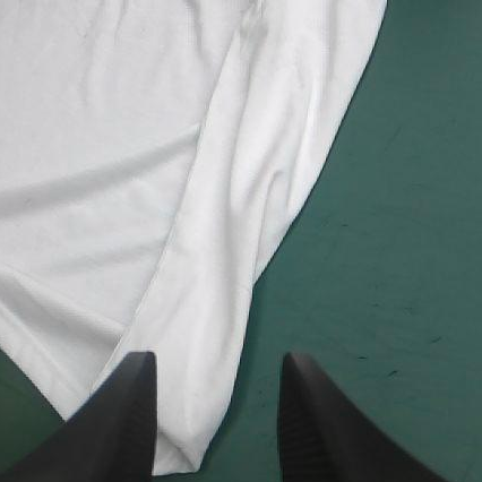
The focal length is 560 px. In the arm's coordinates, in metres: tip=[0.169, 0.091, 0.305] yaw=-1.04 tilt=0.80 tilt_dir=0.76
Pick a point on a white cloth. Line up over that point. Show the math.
White cloth: pixel (93, 169)
Spot straight below the gripper: (297, 453)
Offset right in the picture: about -0.149 m
Offset up in the picture: about 0.203 m
Picture right, in the arm's axes = (cos(yaw), sin(yaw)) = (cos(-1.04), sin(-1.04)) = (0.506, -0.862)
Picture up, in the arm's axes = (-sin(yaw), cos(yaw)) = (0.862, 0.506)
Move = offset right * picture right + offset up * picture up = -0.149 * (0.506, -0.862) + 0.203 * (0.862, 0.506) = (0.100, 0.231) m
New position = tip + move = (0.169, 0.091) + (0.100, 0.231) = (0.269, 0.322) m
Distance to move = sqrt(0.100^2 + 0.231^2) = 0.252 m
Lined up already (within 0.02 m)? 0.252 >= 0.02, so no
